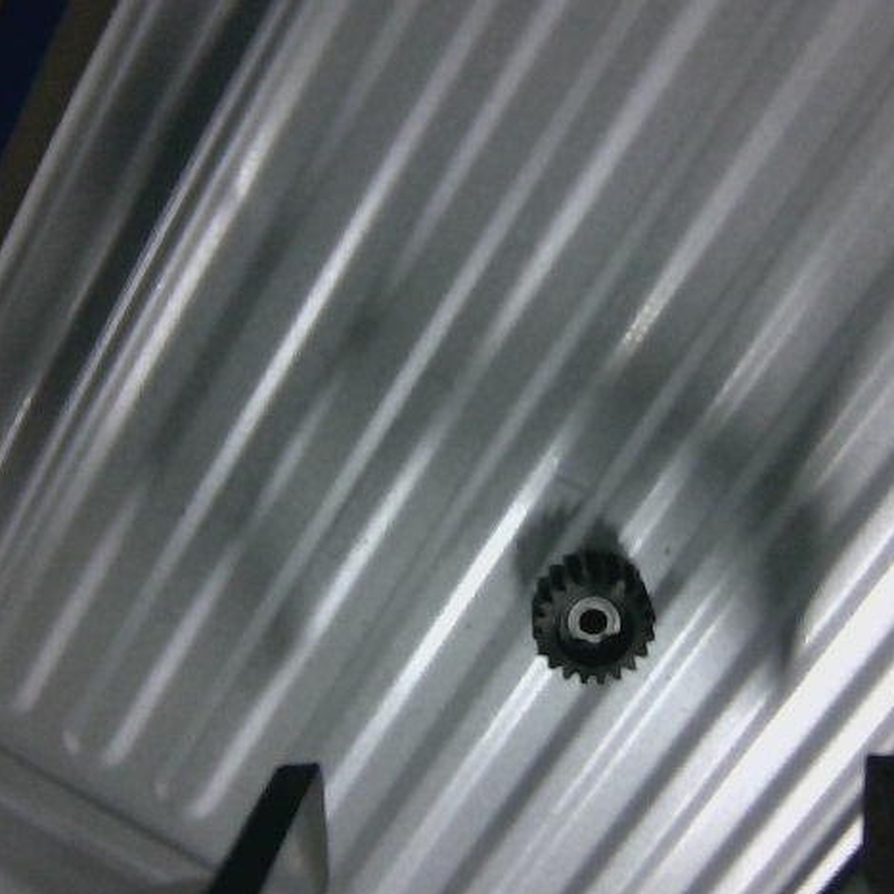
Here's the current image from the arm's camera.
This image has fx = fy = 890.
Estimate depth: the ribbed metal tray at (385, 305). [millimetres]
153 millimeters
State the distance between the gripper fingertips and the gear at (592, 613). [millimetres]
32 millimeters
Vertically, in the gripper's view, how far is the ribbed metal tray at (385, 305) from the jaws' center line in millimetres?
84 millimeters up
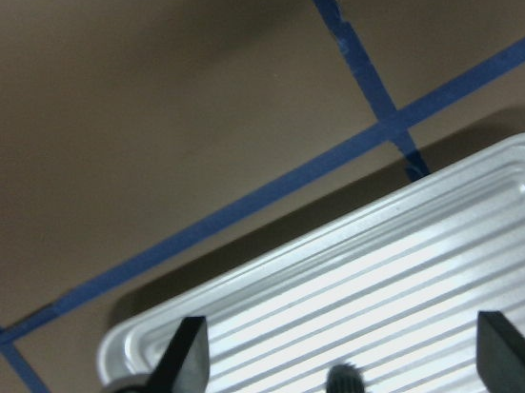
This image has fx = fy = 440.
Estimate depth: the ribbed metal tray at (382, 290). [millimetres]
222 millimeters
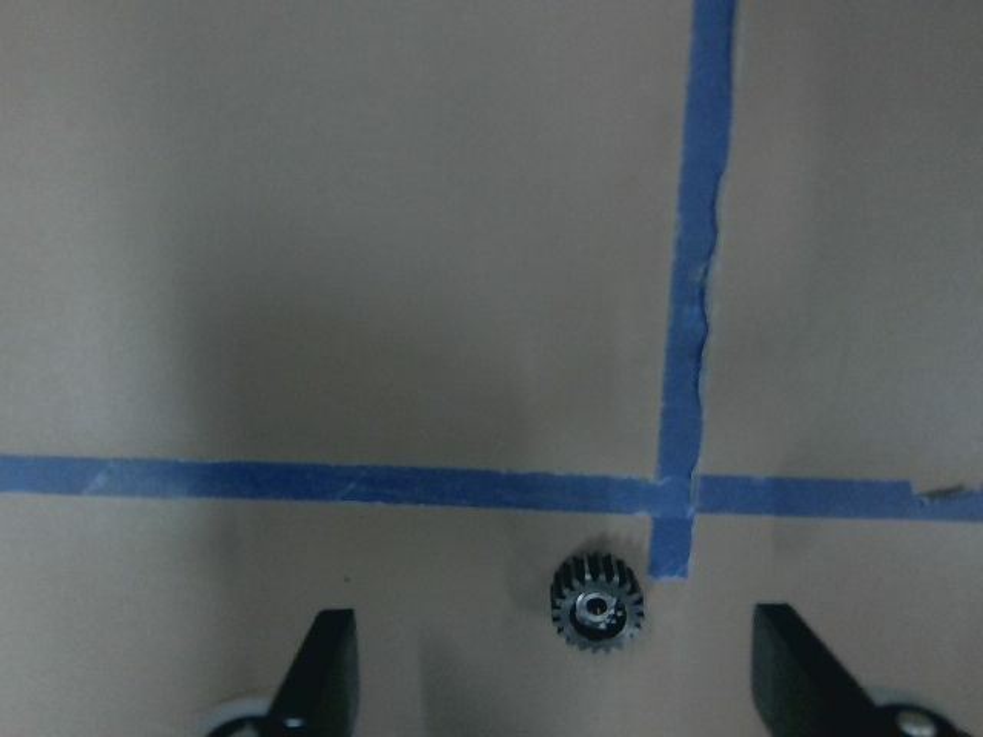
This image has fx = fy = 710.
Estimate depth: the gear at (595, 591). [millimetres]
170 millimeters
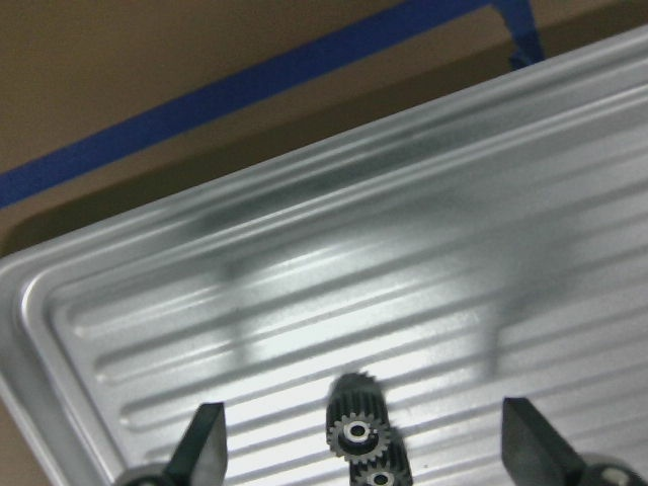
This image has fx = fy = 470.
Estimate depth: the ribbed metal tray at (451, 248). [millimetres]
148 millimeters
